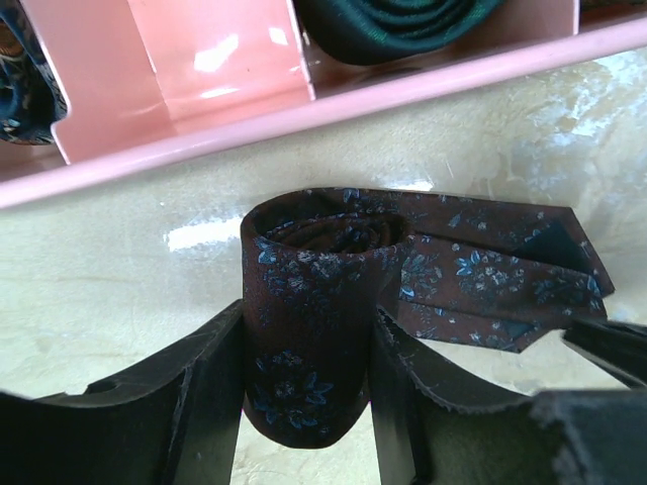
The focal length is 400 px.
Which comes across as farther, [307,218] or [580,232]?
[580,232]

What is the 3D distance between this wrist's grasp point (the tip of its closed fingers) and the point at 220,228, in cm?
6.2

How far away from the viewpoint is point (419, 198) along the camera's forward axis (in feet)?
0.566

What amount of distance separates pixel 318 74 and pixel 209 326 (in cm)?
10.6

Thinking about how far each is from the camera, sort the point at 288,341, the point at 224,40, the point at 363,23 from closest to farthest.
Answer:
1. the point at 363,23
2. the point at 288,341
3. the point at 224,40

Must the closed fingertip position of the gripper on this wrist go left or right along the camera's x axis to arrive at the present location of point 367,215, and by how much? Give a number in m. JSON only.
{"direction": "right", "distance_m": 0.024}

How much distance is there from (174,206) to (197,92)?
5.1cm

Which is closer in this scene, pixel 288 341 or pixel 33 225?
pixel 288 341

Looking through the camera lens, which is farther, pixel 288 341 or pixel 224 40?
pixel 224 40

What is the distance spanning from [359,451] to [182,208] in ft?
0.567

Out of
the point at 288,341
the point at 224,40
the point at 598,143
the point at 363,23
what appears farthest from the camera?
the point at 598,143

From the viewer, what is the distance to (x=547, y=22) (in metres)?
0.088

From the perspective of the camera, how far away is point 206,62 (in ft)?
0.498

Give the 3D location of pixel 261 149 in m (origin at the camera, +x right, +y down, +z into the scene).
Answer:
(-0.029, -0.041, 0.168)

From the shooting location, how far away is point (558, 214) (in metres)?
0.177

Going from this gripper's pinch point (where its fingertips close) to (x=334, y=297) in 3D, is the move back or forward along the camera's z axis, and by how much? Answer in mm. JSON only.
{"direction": "back", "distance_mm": 39}

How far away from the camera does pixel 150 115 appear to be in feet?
0.451

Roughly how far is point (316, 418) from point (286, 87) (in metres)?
0.123

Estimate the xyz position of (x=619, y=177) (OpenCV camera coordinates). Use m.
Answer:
(0.132, -0.031, 0.178)

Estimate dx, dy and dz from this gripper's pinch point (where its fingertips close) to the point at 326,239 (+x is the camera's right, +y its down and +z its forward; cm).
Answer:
(0.7, -2.7, 0.1)

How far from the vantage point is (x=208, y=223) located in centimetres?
17.9

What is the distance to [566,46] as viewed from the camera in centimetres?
8.1

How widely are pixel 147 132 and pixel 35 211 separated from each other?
86mm

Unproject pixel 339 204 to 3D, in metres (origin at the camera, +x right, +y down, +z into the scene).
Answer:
(0.004, -0.017, 0.166)

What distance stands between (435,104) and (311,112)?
9.7 centimetres

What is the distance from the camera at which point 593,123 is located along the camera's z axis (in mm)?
169

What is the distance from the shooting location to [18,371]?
20.5 centimetres
